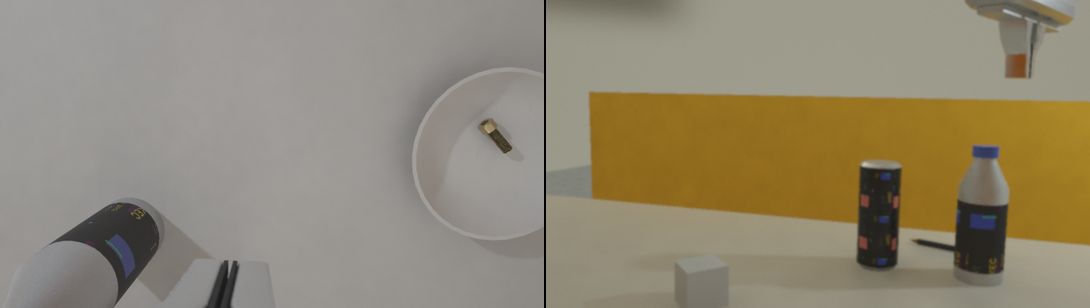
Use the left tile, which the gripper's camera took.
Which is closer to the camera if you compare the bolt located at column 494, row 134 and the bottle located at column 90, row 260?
Looks like the bottle.
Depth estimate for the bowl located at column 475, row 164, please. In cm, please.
It's about 31.8 centimetres away.
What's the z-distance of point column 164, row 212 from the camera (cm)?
Close to 33.9 centimetres.
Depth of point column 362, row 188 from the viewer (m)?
It's 0.329 metres away.
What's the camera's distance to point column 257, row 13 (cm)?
Around 30.9 centimetres.
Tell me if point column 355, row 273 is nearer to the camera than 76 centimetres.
Yes
